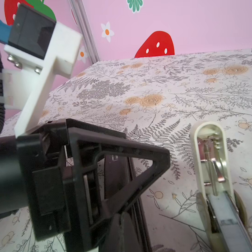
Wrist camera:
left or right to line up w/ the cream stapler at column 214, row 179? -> right
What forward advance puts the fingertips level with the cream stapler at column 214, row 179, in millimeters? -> 34 mm
